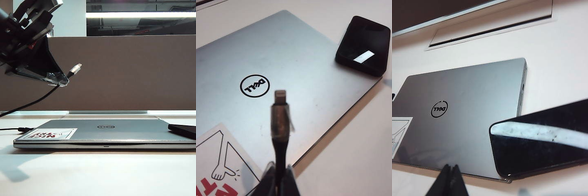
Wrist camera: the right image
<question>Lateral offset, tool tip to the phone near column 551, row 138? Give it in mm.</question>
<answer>From here, 112 mm right.</answer>
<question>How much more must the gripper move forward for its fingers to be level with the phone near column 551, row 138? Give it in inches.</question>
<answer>5 in more.</answer>
